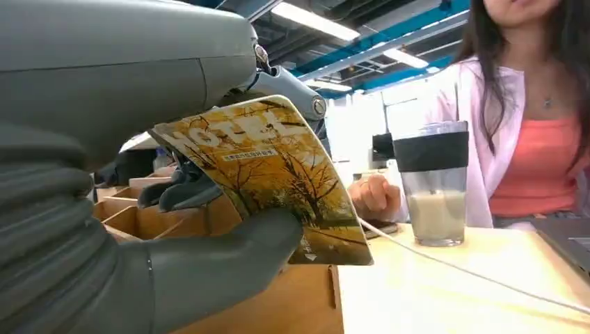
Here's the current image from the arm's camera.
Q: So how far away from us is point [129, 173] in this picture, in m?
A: 0.908 meters.
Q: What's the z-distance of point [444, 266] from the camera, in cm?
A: 31.6 centimeters.
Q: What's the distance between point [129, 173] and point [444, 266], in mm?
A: 906 millimeters.
